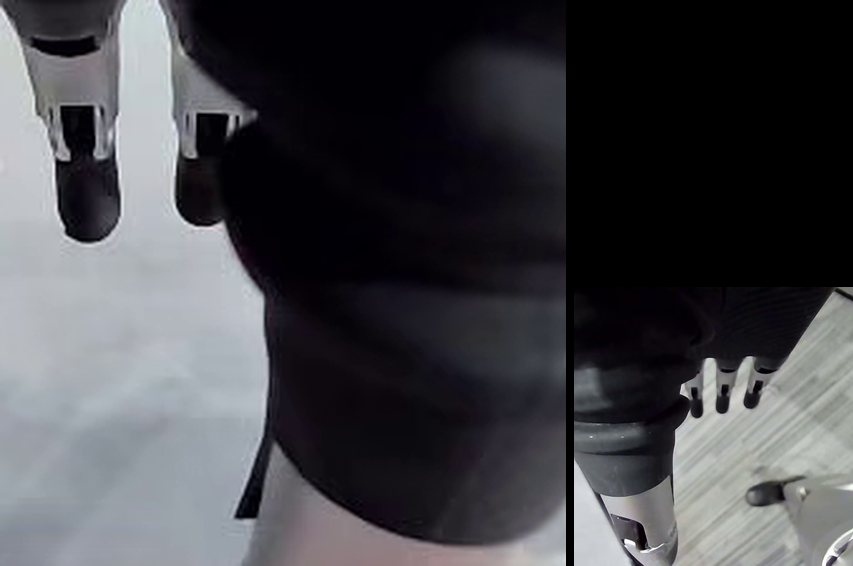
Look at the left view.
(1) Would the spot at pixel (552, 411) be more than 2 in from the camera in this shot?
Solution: yes
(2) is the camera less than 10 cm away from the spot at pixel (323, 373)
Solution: yes
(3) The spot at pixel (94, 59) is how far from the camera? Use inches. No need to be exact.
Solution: 5 in
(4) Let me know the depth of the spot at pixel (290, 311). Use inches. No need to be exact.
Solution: 3 in
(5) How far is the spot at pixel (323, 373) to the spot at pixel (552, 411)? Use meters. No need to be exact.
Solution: 0.02 m
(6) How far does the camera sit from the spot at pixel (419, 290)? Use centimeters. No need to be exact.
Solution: 6 cm
